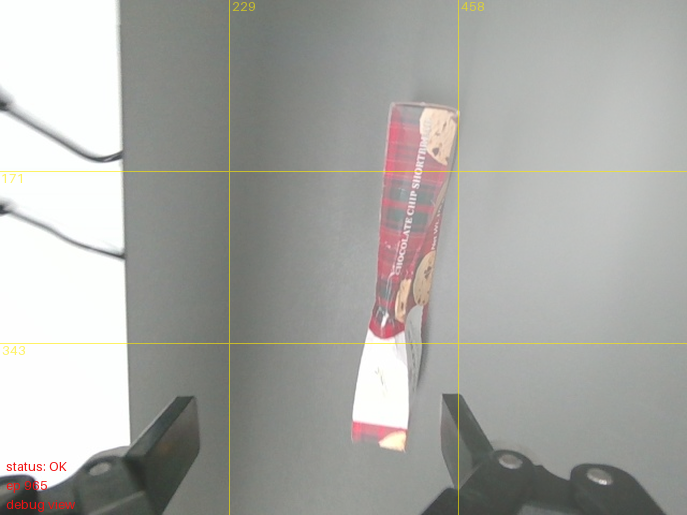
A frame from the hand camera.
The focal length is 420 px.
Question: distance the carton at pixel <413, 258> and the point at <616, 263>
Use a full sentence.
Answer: The vector from the carton at pixel <413, 258> to the point at <616, 263> has a length of 6.8 in.

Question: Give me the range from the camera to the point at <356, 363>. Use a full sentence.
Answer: From the viewpoint of this photo, the point at <356, 363> is 14.7 in away.

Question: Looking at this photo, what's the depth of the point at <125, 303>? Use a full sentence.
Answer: Looking through the camera, the point at <125, 303> is about 16.0 in away.

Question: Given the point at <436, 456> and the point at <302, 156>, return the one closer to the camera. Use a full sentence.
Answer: Comparing how far the point at <436, 456> and the point at <302, 156> are from the camera, the nearer is the point at <302, 156>.

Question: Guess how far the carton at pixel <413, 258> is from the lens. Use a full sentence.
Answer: Along the camera's viewing axis, the carton at pixel <413, 258> is 10.2 in out.

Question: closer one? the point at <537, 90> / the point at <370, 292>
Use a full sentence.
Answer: Weighing the point at <537, 90> against the point at <370, 292> for camera distance, the nearer is the point at <537, 90>.

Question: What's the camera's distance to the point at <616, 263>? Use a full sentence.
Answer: From the lens, the point at <616, 263> is about 12.4 in away.

